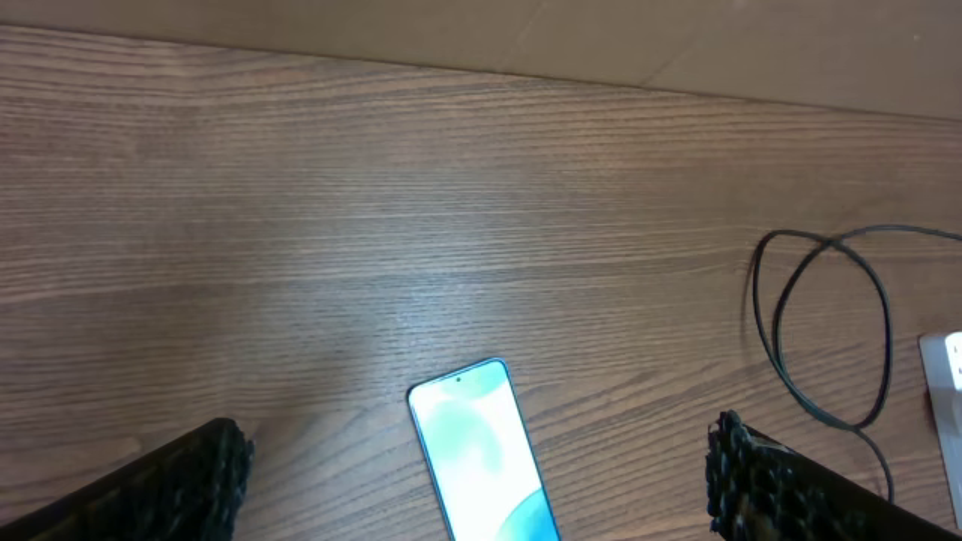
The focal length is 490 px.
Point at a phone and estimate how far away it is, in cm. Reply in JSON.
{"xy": [469, 423], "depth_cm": 34.6}
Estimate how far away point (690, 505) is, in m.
0.407
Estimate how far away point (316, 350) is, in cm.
32.9
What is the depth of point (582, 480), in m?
0.378
